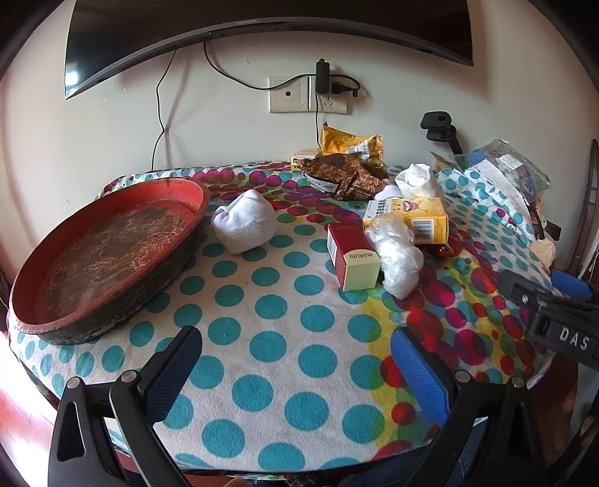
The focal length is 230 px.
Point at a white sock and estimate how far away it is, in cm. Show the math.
Pixel: (246, 224)
Edge pixels: (218, 238), (272, 207)
Apparent size = sqrt((272 - 218)**2 + (238 - 207)**2) = 62 px
Real size ~ 5.9 cm
Distance = focal length * real size / apparent size = 230 * 5.9 / 62 = 21.9 cm
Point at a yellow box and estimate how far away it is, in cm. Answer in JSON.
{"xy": [425, 215], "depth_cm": 18.9}
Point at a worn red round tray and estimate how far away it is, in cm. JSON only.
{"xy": [103, 264], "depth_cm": 20.7}
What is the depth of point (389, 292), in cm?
17.0
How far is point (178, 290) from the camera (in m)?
0.182
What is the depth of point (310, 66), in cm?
36.0
